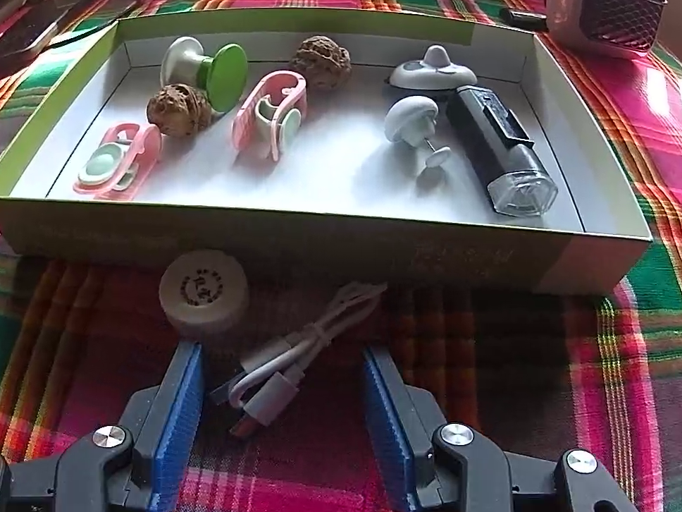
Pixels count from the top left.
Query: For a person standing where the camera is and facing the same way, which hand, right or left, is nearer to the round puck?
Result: Left
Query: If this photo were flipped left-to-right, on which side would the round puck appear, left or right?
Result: Right
